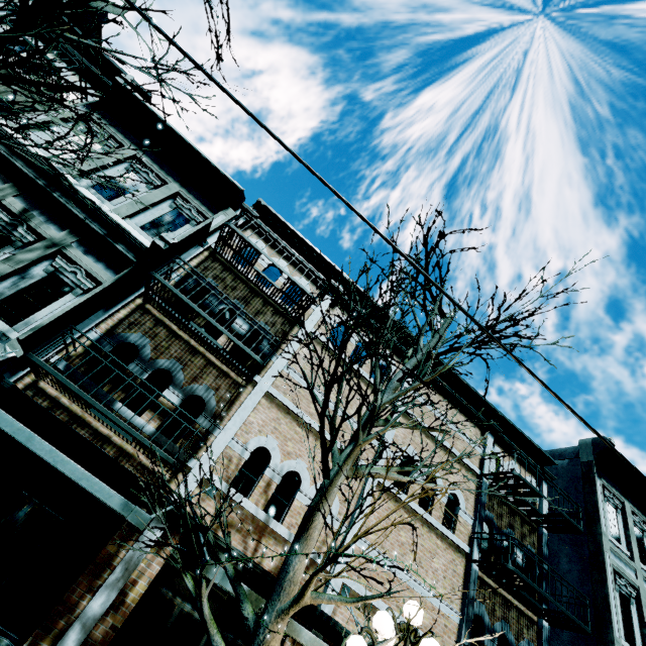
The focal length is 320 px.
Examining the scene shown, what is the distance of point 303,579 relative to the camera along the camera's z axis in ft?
23.4

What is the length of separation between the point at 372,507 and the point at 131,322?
6.98m

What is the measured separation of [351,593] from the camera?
24.6 feet

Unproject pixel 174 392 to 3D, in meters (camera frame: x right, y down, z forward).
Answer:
(-3.47, 1.61, 7.53)

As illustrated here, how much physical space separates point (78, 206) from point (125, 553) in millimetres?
7733

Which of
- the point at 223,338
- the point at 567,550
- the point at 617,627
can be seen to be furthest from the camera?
the point at 567,550

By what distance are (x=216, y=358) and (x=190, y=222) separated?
4373mm

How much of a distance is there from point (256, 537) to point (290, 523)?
0.82 meters

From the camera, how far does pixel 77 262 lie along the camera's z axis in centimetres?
756

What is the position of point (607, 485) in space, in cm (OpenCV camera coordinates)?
(1131, 645, 1285)

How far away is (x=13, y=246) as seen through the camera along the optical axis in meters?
7.14

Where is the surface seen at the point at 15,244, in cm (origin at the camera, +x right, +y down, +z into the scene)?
(-682, -174, 717)

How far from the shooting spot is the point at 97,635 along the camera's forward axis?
5.32m

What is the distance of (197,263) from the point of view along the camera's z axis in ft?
30.9

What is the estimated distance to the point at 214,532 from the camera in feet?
21.5

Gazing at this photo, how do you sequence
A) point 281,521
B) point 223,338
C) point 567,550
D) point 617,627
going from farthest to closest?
point 567,550 → point 617,627 → point 223,338 → point 281,521

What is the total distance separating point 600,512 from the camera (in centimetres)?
1180

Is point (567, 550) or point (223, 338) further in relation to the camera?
point (567, 550)

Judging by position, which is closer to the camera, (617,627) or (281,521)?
(281,521)

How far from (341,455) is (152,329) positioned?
5.79 metres

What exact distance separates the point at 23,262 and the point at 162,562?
6813 mm

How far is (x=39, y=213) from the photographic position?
766cm
